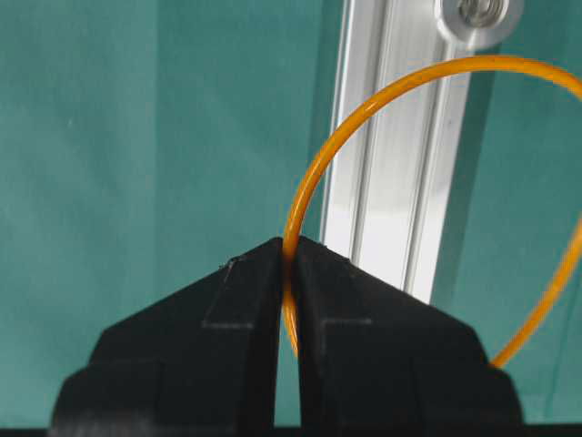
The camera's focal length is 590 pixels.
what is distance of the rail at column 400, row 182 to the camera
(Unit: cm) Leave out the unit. 29
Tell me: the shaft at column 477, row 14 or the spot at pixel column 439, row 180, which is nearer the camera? shaft at column 477, row 14
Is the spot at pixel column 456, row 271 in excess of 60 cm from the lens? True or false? False.
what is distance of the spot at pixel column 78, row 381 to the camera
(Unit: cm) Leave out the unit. 7
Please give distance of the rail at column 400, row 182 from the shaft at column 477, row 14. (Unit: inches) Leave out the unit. 4
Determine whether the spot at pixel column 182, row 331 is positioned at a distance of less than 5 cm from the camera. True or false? False.
